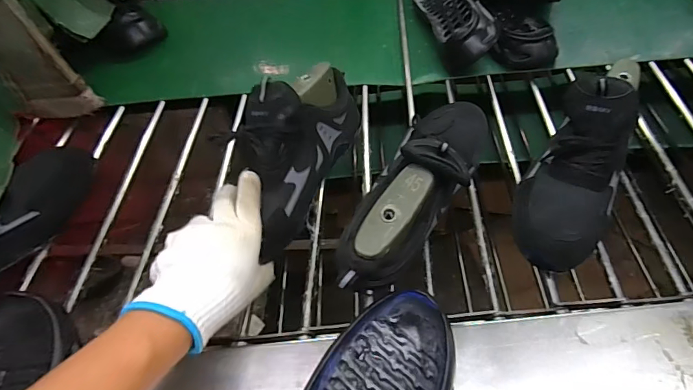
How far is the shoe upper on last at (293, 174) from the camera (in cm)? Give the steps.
Endpoints: (249, 92), (303, 227)
Real span ≈ 18.3 cm
Apparent span = √((303 - 249)² + (227 - 92)²) = 145 px
Focal length ≈ 410 px
Distance from the camera = focal length · real span / apparent span = 410 · 18.3 / 145 = 51.7 cm
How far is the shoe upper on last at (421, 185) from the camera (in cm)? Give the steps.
Endpoints: (474, 103), (348, 288)
Real span ≈ 25.8 cm
Apparent span = √((474 - 348)² + (288 - 103)²) = 224 px
Distance from the camera = focal length · real span / apparent span = 410 · 25.8 / 224 = 47.2 cm
